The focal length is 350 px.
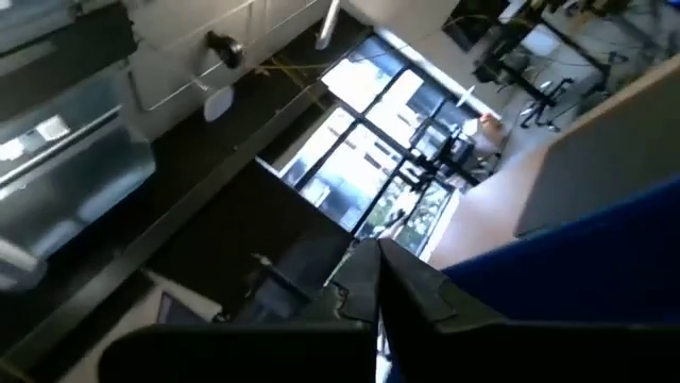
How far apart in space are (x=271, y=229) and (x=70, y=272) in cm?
174.9

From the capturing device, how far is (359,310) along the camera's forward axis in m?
0.062

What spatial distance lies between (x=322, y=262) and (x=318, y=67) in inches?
92.98

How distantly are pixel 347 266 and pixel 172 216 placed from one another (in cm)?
359.6

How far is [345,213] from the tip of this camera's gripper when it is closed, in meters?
3.986

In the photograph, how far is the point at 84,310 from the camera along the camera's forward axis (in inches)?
113.59

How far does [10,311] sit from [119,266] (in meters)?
0.780

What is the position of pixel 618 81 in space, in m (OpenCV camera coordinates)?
(2.327, -0.963, 2.922)

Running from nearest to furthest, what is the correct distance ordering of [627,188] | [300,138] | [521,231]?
[627,188] < [521,231] < [300,138]

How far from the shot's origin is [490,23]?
320.1 centimetres

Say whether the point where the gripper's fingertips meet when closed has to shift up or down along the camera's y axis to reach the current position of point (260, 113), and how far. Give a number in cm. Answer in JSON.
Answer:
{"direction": "up", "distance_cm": 92.0}

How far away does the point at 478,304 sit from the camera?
64 millimetres

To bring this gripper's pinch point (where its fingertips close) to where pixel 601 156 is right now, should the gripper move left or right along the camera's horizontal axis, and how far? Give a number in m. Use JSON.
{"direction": "right", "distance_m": 0.566}

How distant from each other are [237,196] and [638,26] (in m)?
3.918

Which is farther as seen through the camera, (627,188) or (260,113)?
(260,113)

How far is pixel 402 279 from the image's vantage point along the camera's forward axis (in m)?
0.076

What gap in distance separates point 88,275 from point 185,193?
104.3cm

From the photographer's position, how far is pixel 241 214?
3.581 m

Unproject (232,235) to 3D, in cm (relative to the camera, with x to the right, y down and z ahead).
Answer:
(-116.1, 42.1, 348.4)

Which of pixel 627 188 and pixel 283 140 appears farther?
pixel 283 140

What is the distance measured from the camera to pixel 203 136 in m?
3.594

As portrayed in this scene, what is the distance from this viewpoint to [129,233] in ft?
10.227

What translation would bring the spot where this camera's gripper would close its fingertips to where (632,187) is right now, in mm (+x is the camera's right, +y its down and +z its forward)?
(492, -29, 492)

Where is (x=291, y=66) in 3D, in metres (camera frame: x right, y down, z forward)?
(-0.667, -1.538, 4.156)

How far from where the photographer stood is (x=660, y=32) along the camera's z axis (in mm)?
2766

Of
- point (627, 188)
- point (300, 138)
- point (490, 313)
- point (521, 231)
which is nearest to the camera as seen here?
point (490, 313)

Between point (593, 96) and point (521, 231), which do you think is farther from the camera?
point (593, 96)
